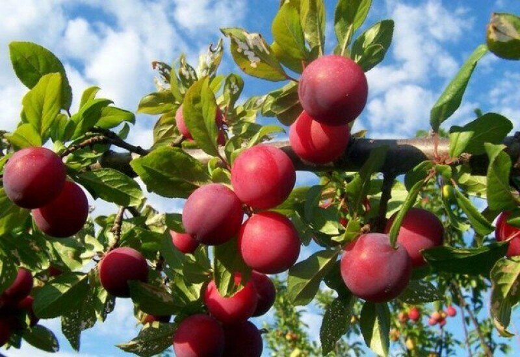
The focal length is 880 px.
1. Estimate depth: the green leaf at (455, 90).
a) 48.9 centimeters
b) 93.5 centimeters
a
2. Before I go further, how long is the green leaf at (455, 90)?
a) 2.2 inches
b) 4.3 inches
a
